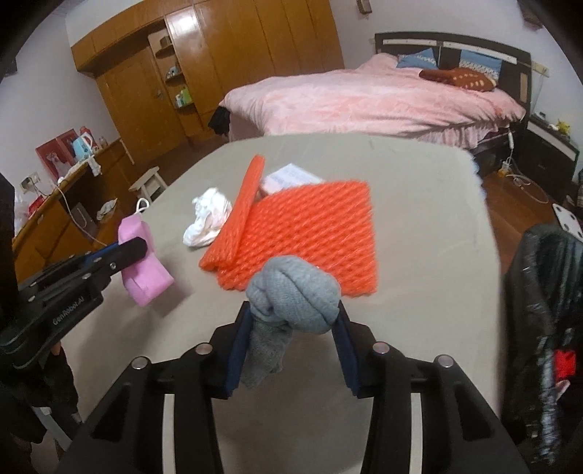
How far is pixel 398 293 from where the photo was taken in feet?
0.528

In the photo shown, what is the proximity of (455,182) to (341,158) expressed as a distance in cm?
17.8

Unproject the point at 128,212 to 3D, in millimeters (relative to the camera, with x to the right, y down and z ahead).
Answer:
(-1337, -302, 1463)

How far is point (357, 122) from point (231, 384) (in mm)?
671

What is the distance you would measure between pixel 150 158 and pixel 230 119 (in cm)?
240.0

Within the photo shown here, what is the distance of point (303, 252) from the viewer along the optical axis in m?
0.182

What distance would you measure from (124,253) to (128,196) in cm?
195.1

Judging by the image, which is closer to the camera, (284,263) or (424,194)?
(284,263)

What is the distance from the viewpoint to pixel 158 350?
0.550ft

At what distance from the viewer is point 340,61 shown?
253.5 centimetres

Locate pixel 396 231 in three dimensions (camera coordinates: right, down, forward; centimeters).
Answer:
(10.4, -1.7, 20.4)

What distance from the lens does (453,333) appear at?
12.4 cm

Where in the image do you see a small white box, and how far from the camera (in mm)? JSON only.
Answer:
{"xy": [292, 179], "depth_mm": 251}

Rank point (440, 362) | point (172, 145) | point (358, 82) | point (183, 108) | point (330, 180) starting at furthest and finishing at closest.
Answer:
point (172, 145)
point (183, 108)
point (358, 82)
point (330, 180)
point (440, 362)

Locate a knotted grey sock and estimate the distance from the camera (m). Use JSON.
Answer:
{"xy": [292, 295], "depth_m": 0.097}

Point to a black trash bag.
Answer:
(547, 292)

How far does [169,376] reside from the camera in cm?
6.3

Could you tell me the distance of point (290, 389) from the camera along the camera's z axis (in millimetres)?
130

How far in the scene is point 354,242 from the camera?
0.177 m

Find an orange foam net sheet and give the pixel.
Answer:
(313, 233)

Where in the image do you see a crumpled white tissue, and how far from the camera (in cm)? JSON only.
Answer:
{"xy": [208, 219], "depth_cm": 24.0}

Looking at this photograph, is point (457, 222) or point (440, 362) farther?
point (457, 222)
